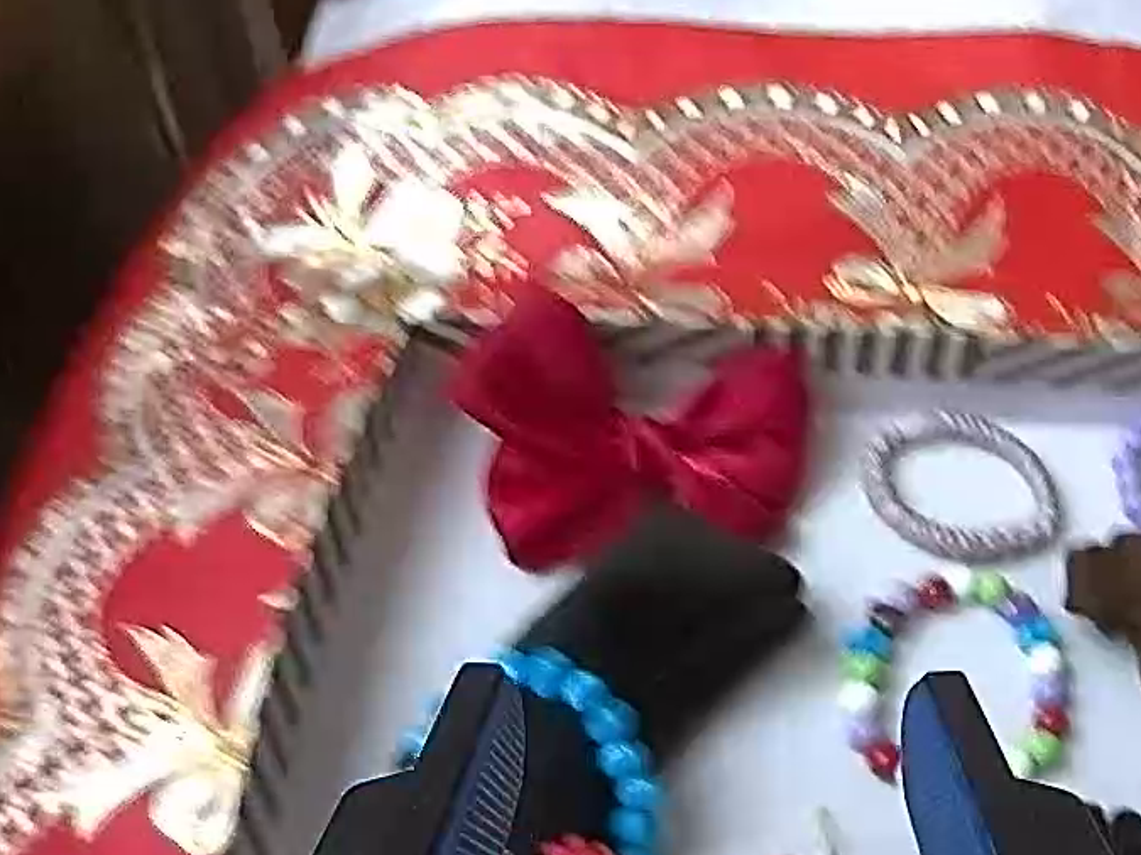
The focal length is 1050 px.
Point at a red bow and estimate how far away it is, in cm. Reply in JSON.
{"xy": [573, 463], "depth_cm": 30.1}
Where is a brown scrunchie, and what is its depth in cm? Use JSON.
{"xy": [1138, 593], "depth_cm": 26.4}
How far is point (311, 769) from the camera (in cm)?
24.2
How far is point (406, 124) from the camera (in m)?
0.414
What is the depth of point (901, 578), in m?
0.297
